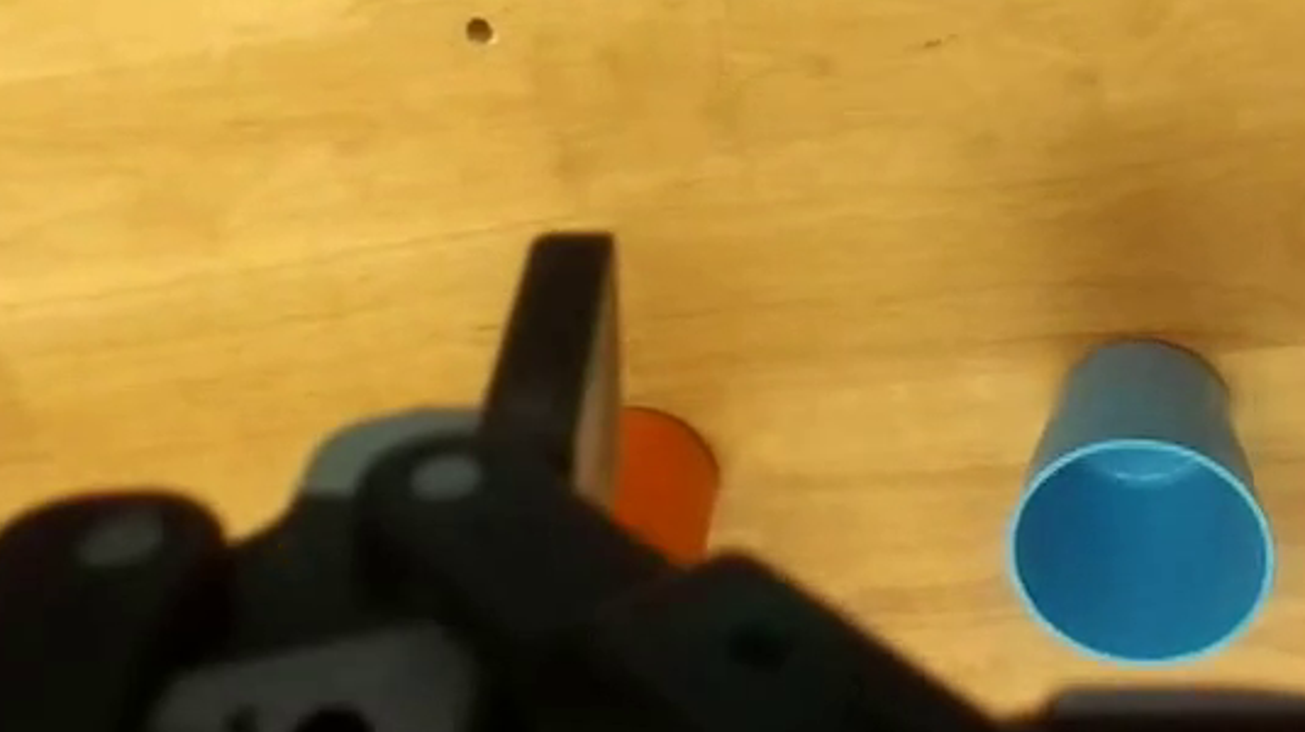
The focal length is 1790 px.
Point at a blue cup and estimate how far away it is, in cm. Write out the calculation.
Position in the image: (1145, 538)
Edge pixels: (1098, 659), (1212, 363)
Apparent span = √((1212 - 1098)² + (659 - 363)²) = 317 px
True span ≈ 10.1 cm
Depth = focal length · true span / apparent span = 1790 · 10.1 / 317 = 57.0 cm
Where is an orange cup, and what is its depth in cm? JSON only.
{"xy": [664, 481], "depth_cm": 59.6}
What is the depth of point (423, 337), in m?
0.646
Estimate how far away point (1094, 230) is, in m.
0.580
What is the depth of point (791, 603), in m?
0.094
